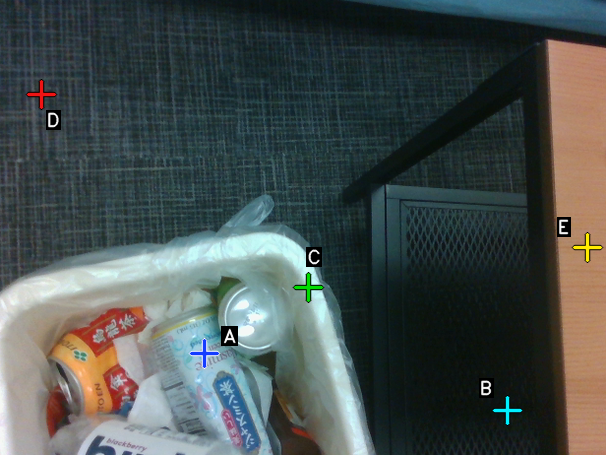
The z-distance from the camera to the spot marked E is 15.3 in.
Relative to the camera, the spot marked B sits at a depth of 28.4 in.
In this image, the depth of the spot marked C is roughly 19.2 in.
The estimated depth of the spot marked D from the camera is 28.2 in.
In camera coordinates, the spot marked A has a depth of 20.2 in.
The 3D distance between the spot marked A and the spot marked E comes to 12.2 in.
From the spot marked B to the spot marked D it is 26.4 in.
